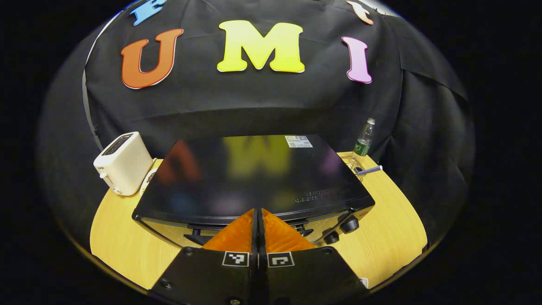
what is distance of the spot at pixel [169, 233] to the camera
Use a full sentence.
Along the camera's viewing axis, the spot at pixel [169, 233] is 5 inches out.

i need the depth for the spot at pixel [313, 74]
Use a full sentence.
In camera coordinates, the spot at pixel [313, 74] has a depth of 20 inches.

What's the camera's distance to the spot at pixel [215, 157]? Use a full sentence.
From the lens, the spot at pixel [215, 157] is about 9 inches away.

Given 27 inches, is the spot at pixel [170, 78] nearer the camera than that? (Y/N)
Y.

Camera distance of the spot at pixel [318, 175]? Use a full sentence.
The distance from the camera to the spot at pixel [318, 175] is 8 inches.

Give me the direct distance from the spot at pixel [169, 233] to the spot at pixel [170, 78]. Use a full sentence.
The estimated distance from the spot at pixel [170, 78] to the spot at pixel [169, 233] is 22 inches.

